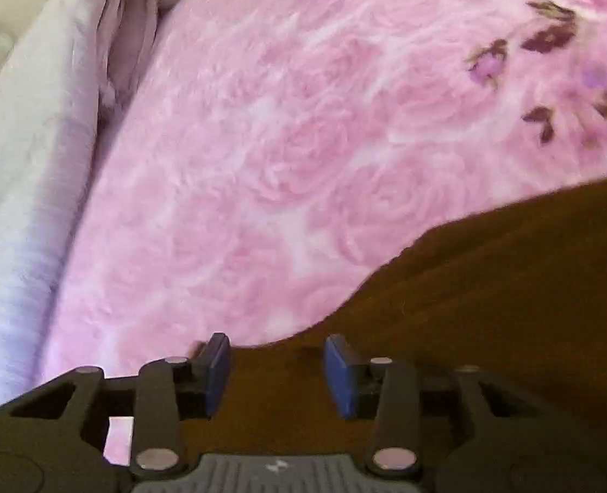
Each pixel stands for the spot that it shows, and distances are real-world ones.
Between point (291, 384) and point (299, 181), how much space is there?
0.148 m

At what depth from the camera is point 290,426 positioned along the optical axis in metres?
0.199

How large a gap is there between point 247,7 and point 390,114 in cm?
45.2

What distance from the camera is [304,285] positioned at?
25.1cm

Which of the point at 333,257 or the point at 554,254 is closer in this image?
the point at 554,254

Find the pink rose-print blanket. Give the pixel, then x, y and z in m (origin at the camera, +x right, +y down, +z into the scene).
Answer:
(312, 115), at (0.008, -0.107, 0.319)

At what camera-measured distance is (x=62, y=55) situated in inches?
23.69

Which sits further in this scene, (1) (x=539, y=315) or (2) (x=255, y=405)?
(2) (x=255, y=405)

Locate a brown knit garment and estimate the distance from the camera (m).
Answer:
(528, 333), 0.148 m

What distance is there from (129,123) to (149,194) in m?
0.280

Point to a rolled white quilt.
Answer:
(29,169)

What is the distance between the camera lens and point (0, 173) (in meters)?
0.693

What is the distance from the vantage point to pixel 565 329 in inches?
5.45

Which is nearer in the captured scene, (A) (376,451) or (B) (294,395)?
(A) (376,451)

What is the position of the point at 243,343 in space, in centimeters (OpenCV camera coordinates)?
(-4.0, 6.5, 26.1)

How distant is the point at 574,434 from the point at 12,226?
708 mm

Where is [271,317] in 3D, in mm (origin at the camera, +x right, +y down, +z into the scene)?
(-20, 46, 256)

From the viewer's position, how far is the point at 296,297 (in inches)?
9.86

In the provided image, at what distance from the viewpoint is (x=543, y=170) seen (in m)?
0.173

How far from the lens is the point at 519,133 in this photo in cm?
18.7
